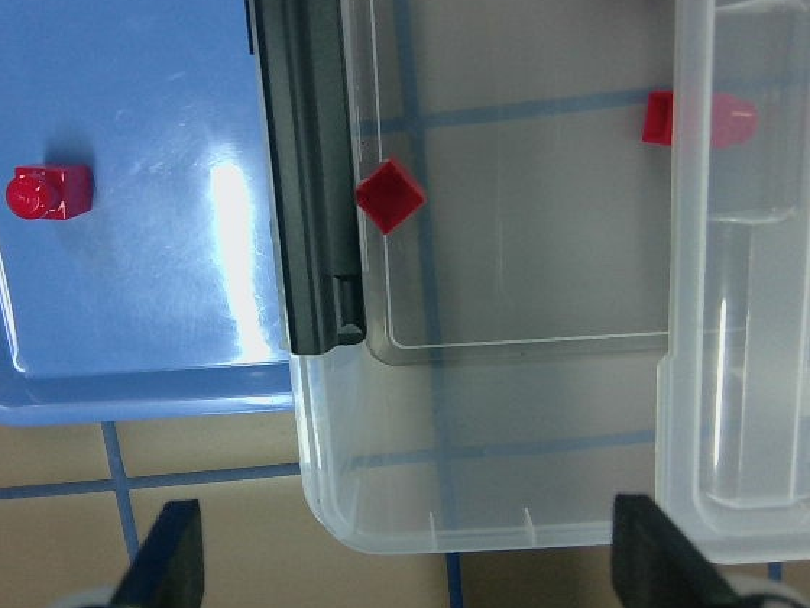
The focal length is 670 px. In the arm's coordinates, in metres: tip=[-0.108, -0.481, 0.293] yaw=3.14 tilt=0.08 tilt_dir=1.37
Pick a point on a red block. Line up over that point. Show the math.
Red block: at (391, 196)
Where the gripper would land: (379, 272)
Offset right in the picture ≈ 0.007 m
Offset up in the picture ≈ 0.055 m
Picture right, in the arm's axes = (cos(yaw), sin(yaw)) = (cos(3.14), sin(3.14)) = (-1.000, 0.002)
Picture up, in the arm's axes = (-sin(yaw), cos(yaw)) = (-0.002, -1.000)
Move = offset right · picture right + offset up · picture up = 0.007 · (-1.000, 0.002) + 0.055 · (-0.002, -1.000) = (-0.007, -0.055) m
Goal = tip + move = (-0.108, -0.481) + (-0.007, -0.055) = (-0.115, -0.536) m
Distance to move = √((-0.007)² + (-0.055)²) = 0.055 m
Lined up before moving (within 0.02 m)? 0.055 ≥ 0.02, so no
